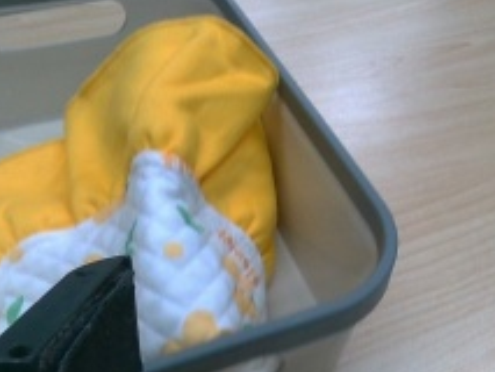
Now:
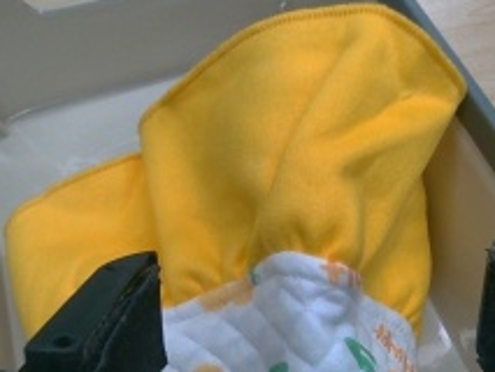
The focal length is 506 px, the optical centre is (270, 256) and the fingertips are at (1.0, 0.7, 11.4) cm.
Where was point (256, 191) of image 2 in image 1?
[127, 124]
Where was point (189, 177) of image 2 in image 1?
[94, 141]
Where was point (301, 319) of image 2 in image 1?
[146, 192]
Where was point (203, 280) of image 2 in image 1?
[97, 204]
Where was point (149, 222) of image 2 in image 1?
[66, 177]
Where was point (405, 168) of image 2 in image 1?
[231, 116]
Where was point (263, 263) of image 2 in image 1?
[130, 169]
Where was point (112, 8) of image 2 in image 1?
[58, 51]
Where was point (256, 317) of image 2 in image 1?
[126, 210]
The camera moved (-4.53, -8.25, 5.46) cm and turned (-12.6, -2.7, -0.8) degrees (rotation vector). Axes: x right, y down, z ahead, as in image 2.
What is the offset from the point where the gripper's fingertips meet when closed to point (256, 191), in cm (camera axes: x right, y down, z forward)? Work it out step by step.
Same point in image 1: (127, 124)
Lens distortion: small
With the camera's turn undone = (127, 124) rotated by (12.6, 2.7, 0.8) degrees = (144, -4)
Shift in y = -4 - 191 = -195 px
Pixels from centre = -4 - 256 = -260 px
Depth = (focal length * move down - pixels from centre * move ahead) / shift = (506 * (-8.25) - (-260) * 5.46) / (-195) = (-4174.5 - (-1419.6)) / (-195) = -2754.9 / (-195) = 14.1 cm
Right of the camera = (x - centre x) * depth / focal length = (256 - 270) * 14.1 / 506 = -0.4 cm
Down from the camera = (y - centre y) * depth / focal length = (191 - 256) * 14.1 / 506 = -1.8 cm
From the fingertips = (right, down, depth) - fingertips = (-0.4, -1.8, 14.1) - (1.0, 0.7, 11.4) = (-1.4, -2.5, 2.7) cm
Between the fingers? no
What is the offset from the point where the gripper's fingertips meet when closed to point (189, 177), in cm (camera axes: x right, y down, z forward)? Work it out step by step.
Same point in image 1: (94, 141)
Lens distortion: small
With the camera's turn undone = (94, 141) rotated by (12.6, 2.7, 0.8) degrees = (110, 16)
Shift in y = 16 - 177 = -161 px
Pixels from centre = 16 - 256 = -240 px
Depth = (focal length * move down - pixels from centre * move ahead) / shift = (506 * (-8.25) - (-240) * 5.46) / (-161) = (-4174.5 - (-1310.4)) / (-161) = -2864.1 / (-161) = 17.8 cm
Right of the camera = (x - centre x) * depth / focal length = (189 - 270) * 17.8 / 506 = -2.8 cm
Down from the camera = (y - centre y) * depth / focal length = (177 - 256) * 17.8 / 506 = -2.8 cm
From the fingertips = (right, down, depth) - fingertips = (-2.8, -2.8, 17.8) - (1.0, 0.7, 11.4) = (-3.8, -3.5, 6.4) cm
Between the fingers? no
